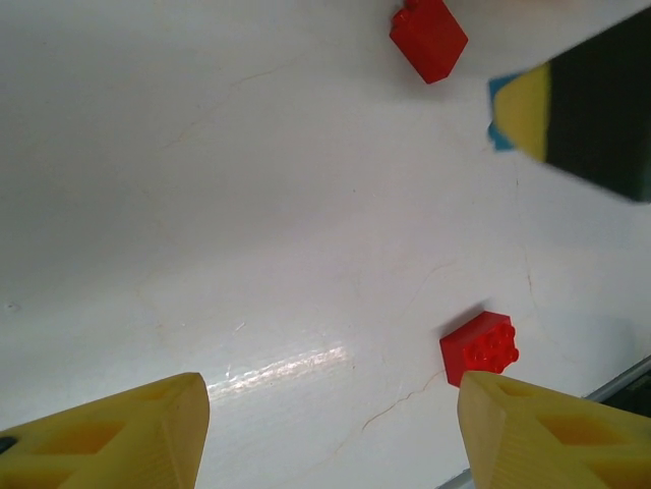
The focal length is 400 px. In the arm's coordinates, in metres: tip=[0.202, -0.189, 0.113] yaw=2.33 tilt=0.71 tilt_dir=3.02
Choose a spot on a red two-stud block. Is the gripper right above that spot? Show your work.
Red two-stud block: at (482, 345)
Spot straight below the gripper: (209, 322)
Gap right in the image: about 0.162 m
Gap up in the image: about -0.033 m
Image right, in the arm's axes = (cos(yaw), sin(yaw)) = (cos(2.33), sin(2.33)) = (-0.688, 0.725)
Image up, in the arm's axes = (-sin(yaw), cos(yaw)) = (-0.725, -0.688)
Move = gap right * image right + gap up * image up = 0.162 * (-0.688, 0.725) + (-0.033) * (-0.725, -0.688) = (-0.088, 0.140) m
New position = tip + move = (0.202, -0.189) + (-0.088, 0.140) = (0.114, -0.049) m
Distance to move = sqrt((-0.088)^2 + 0.140^2) = 0.165 m
Lined up (within 0.02 m)? 0.165 >= 0.02, so no
